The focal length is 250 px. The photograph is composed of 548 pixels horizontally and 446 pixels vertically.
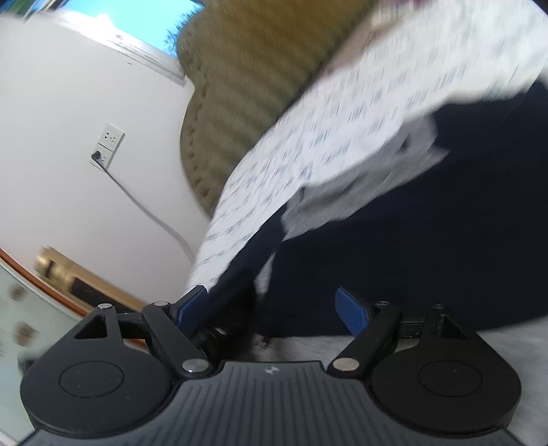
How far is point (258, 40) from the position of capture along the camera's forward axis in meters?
0.783

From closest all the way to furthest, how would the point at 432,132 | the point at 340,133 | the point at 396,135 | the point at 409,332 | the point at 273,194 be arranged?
the point at 409,332, the point at 432,132, the point at 396,135, the point at 340,133, the point at 273,194

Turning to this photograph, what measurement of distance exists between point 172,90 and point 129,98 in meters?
0.179

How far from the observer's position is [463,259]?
4.43 inches

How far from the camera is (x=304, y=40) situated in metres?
0.819

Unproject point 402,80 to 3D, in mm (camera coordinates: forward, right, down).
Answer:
(259, 170, -195)

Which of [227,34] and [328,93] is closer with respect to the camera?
[328,93]

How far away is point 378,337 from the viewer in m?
0.069

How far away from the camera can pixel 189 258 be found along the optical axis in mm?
999

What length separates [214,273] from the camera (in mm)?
458

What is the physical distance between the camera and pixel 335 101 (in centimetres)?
41.3

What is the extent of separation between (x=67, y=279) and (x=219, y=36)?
3.402ft

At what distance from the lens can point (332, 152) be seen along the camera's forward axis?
1.060 feet

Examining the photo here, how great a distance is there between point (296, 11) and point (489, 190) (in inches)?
43.27

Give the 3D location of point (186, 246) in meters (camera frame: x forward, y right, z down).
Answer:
(0.985, -0.344, 0.068)

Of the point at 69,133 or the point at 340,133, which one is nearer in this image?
the point at 340,133

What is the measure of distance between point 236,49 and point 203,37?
14.1 centimetres

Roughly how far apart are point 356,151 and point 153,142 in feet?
2.727

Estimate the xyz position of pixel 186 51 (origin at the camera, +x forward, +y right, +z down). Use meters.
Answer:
(0.744, -0.321, -0.662)

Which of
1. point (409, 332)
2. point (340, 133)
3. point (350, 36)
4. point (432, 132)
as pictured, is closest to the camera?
point (409, 332)

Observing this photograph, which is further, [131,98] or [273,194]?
[131,98]

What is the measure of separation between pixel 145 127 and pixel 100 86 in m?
0.293

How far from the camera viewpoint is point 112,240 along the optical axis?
886mm
